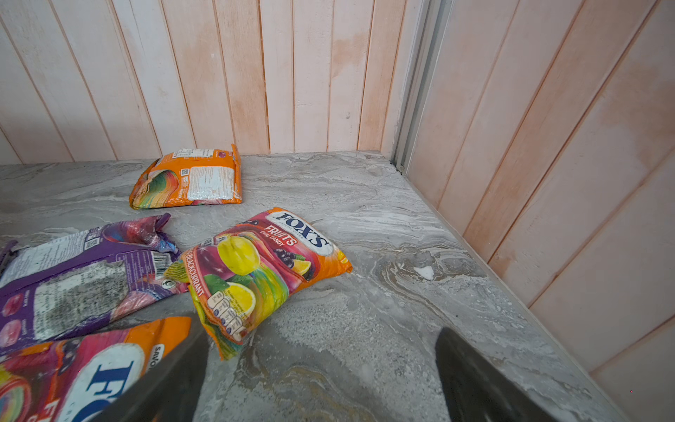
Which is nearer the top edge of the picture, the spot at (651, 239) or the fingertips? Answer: the spot at (651, 239)
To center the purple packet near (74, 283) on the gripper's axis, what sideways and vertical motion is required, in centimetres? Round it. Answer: 21 cm left, 6 cm down
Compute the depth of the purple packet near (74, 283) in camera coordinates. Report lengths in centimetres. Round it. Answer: 20 cm
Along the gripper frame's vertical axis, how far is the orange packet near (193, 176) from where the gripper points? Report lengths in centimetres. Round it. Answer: 3 cm down
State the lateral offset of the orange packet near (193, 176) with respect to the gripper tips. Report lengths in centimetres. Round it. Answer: 18 cm left
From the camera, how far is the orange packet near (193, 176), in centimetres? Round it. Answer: 35 cm
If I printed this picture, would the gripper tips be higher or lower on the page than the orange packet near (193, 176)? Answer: lower
